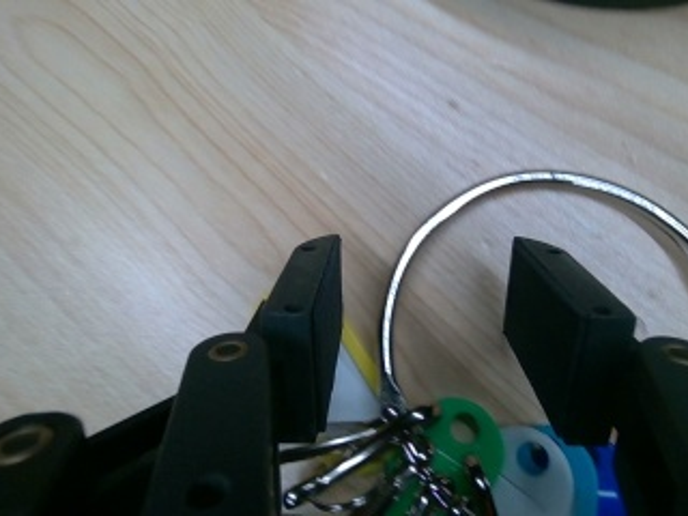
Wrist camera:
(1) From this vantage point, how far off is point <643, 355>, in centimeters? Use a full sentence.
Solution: In camera coordinates, point <643, 355> has a depth of 6.1 cm.
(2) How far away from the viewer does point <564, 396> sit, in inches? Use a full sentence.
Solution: Point <564, 396> appears at a camera distance of 2.8 in.
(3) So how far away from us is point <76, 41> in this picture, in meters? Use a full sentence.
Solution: The z-distance from the camera to point <76, 41> is 0.135 m.
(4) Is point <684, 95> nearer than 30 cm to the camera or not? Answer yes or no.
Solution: Yes.
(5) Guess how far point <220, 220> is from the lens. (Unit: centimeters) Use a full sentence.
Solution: The range from the camera to point <220, 220> is 12.3 cm.
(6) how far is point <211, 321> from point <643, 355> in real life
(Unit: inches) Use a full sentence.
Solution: Point <643, 355> and point <211, 321> are 3.7 in apart.
